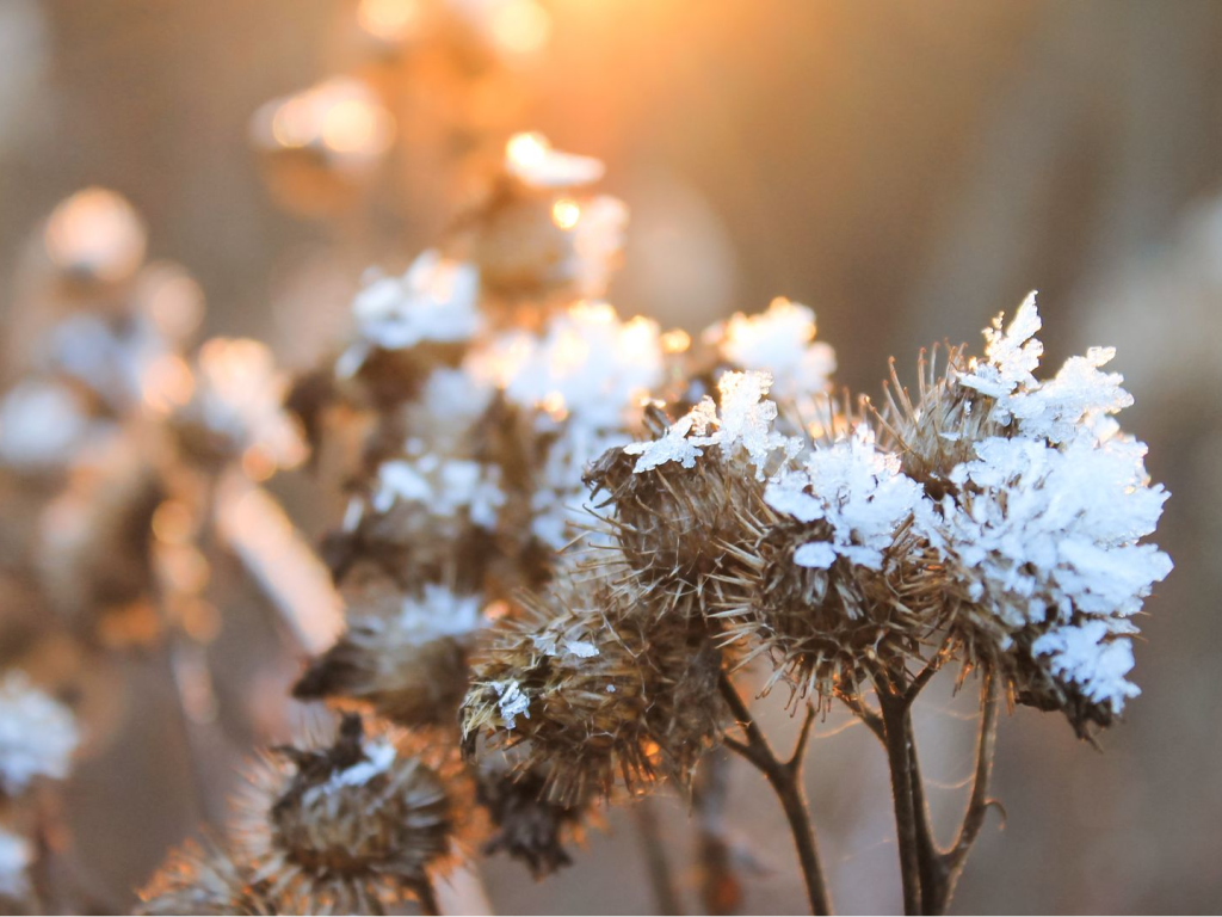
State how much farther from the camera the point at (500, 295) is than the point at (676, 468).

6.7 cm

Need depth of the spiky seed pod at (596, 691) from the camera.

15.3 cm

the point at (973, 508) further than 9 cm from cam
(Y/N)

Y

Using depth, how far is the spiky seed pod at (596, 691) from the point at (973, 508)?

4.3 cm

